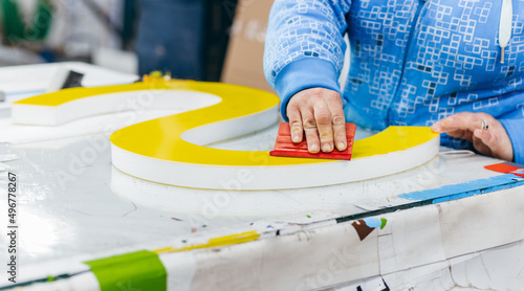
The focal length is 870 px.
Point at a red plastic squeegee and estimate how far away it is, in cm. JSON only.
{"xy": [302, 147], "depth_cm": 113.5}
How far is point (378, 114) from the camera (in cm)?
138.0
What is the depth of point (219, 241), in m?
0.923
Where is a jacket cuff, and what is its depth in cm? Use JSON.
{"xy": [305, 80], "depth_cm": 120.5}
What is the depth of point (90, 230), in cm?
94.8
